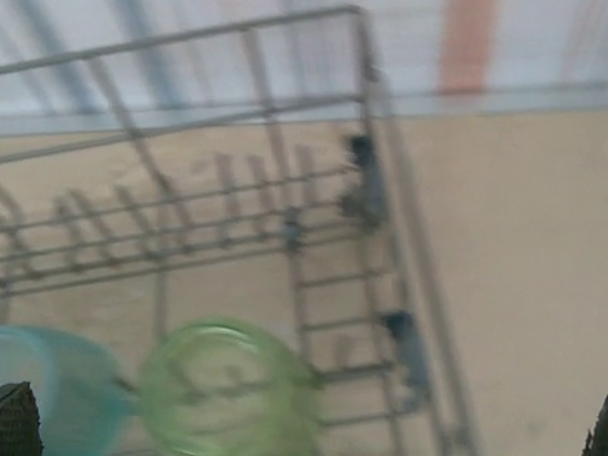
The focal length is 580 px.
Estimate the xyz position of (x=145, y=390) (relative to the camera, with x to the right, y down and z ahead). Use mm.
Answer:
(-66, 68, 243)

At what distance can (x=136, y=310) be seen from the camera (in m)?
0.42

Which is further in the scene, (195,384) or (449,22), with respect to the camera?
(449,22)

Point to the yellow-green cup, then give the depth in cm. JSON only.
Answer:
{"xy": [228, 402], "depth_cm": 24.0}

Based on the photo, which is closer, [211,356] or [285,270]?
[211,356]

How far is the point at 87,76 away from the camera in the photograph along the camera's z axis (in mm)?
525

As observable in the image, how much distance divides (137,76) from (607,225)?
403 mm

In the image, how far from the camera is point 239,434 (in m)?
0.23

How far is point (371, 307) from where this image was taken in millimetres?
393

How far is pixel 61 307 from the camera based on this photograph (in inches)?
16.72

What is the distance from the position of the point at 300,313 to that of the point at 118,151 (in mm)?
228

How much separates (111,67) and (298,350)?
1.016 ft

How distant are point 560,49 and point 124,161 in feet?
1.23

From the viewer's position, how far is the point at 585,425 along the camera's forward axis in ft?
1.10

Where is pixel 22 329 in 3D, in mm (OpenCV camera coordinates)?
(-123, 44, 254)

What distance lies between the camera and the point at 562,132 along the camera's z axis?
17.81 inches

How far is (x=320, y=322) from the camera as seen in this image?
392 millimetres

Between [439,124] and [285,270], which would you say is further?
[439,124]
